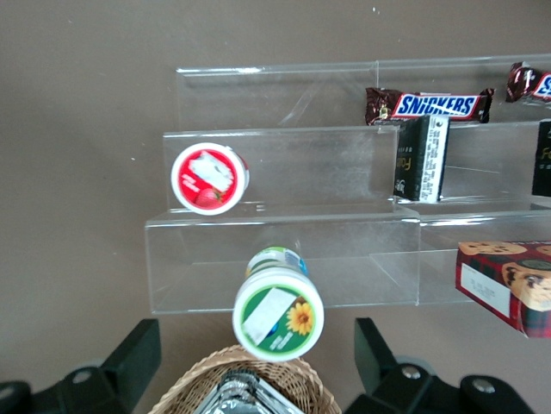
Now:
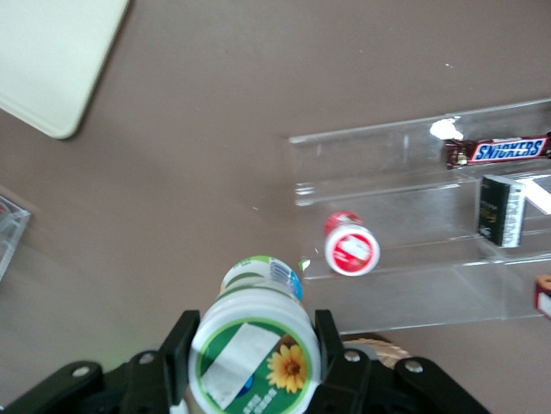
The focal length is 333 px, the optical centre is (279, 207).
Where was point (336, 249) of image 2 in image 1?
[186, 172]
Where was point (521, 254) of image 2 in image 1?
[441, 215]
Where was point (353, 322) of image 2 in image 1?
[214, 294]
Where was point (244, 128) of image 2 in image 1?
[127, 55]
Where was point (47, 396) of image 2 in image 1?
on the gripper
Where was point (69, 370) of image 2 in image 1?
on the gripper
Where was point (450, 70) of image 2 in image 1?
[377, 16]
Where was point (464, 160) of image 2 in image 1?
[385, 114]
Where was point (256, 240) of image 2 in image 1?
[130, 200]
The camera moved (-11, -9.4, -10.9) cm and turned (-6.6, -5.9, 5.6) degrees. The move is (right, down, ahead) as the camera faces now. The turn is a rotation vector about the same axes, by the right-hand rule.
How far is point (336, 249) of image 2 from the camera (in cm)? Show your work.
In image 1: (186, 172)
Lens distortion: small
With the camera's turn undone = (186, 172) rotated by (6.6, 5.9, -5.6) degrees = (216, 142)
Disparity in x = 216 − 336 = -120 px
Pixels from centre = 216 − 279 = -63 px
Depth = (focal length × move right − pixels from centre × move ahead) ÷ disparity = (333 × (-11) − (-63) × (-10.9)) ÷ (-120) = (-3663 − 686.7) ÷ (-120) = -4349.7 ÷ (-120) = 36.2 cm
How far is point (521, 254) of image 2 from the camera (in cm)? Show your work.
In image 1: (441, 215)
Lens distortion: small
With the camera's turn undone = (441, 215) rotated by (6.6, 5.9, -5.6) degrees = (485, 157)
Disparity in y = 157 − 254 = -97 px
Pixels from centre = 157 − 207 = -50 px
Depth = (focal length × move down − pixels from centre × move ahead) ÷ disparity = (333 × (-9.4) − (-50) × (-10.9)) ÷ (-97) = (-3130.2 − 545) ÷ (-97) = -3675.2 ÷ (-97) = 37.9 cm
